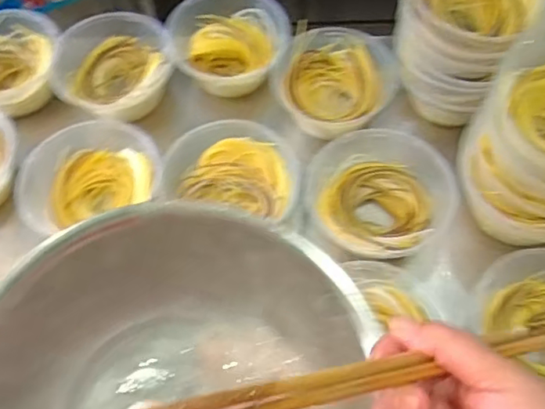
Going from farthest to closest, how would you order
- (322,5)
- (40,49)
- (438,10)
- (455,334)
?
1. (322,5)
2. (40,49)
3. (438,10)
4. (455,334)

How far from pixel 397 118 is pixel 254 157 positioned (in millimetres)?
277

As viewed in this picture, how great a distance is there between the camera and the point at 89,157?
725mm

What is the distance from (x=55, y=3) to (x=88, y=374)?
135.9cm

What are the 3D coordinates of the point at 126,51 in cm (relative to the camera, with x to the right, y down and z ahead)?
(-22.0, -23.1, 83.0)

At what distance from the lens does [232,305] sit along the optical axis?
0.48 metres

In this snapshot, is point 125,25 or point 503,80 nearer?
point 503,80

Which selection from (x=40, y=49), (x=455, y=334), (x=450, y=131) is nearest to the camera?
(x=455, y=334)

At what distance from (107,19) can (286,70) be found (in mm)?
279

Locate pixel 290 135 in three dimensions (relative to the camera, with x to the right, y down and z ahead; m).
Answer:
(0.028, -0.102, 0.823)

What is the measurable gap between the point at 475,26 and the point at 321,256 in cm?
39.5

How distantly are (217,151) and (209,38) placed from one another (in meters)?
0.20

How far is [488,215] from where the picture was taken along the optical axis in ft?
2.26

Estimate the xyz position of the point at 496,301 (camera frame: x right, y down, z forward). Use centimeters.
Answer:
(24.6, 10.6, 60.3)

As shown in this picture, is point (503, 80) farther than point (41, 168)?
No

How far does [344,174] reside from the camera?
2.266 feet

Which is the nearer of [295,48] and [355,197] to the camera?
[355,197]

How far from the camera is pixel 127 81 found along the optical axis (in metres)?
0.84

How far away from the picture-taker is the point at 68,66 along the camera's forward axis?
79.9 cm

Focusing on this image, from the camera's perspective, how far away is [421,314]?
577 millimetres

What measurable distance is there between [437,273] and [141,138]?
0.41 m

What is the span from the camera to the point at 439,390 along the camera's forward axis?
0.29m

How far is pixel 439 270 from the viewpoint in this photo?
67.5cm
